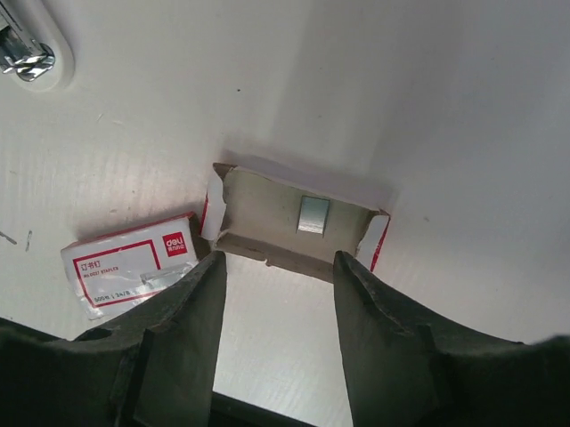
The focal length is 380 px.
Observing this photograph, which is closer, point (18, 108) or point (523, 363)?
point (523, 363)

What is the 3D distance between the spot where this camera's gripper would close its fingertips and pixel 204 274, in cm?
4.3

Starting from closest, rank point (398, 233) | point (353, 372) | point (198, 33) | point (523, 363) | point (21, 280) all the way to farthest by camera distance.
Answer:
point (523, 363) < point (353, 372) < point (198, 33) < point (398, 233) < point (21, 280)

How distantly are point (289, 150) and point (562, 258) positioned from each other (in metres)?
0.131

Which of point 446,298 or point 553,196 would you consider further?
point 446,298

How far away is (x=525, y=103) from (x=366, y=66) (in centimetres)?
6.5

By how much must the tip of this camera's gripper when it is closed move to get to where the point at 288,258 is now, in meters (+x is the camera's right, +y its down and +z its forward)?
(0.004, 0.004, 0.029)

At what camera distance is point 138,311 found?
0.287 feet

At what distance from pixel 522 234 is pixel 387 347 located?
0.129 metres

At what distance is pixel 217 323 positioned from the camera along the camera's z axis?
12.3 centimetres

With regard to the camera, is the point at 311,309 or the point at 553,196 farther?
the point at 311,309

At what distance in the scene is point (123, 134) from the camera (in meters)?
0.171

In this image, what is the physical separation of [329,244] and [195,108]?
0.277 feet

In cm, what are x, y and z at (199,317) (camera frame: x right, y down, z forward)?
(-2.1, 2.6, 9.5)

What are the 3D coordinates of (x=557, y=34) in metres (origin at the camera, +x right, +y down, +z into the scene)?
(0.101, -0.066, 0.141)

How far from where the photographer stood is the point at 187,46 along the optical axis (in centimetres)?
15.5

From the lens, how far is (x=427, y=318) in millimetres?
83

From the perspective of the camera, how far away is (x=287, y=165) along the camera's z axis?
6.62 inches

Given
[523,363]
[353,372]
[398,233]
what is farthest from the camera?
[398,233]

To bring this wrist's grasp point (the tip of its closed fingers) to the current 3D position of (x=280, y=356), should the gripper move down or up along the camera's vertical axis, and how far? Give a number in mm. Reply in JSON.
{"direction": "down", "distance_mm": 59}

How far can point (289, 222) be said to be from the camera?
0.576 feet

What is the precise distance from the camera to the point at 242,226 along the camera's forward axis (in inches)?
7.02

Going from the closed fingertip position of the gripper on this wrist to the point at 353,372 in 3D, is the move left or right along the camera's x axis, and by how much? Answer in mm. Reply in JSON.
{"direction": "right", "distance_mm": 21}

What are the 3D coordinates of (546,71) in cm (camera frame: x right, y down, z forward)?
(10.0, -5.4, 14.5)

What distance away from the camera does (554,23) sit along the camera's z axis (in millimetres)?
139

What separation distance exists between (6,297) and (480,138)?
25.1cm

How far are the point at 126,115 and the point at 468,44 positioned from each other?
143 millimetres
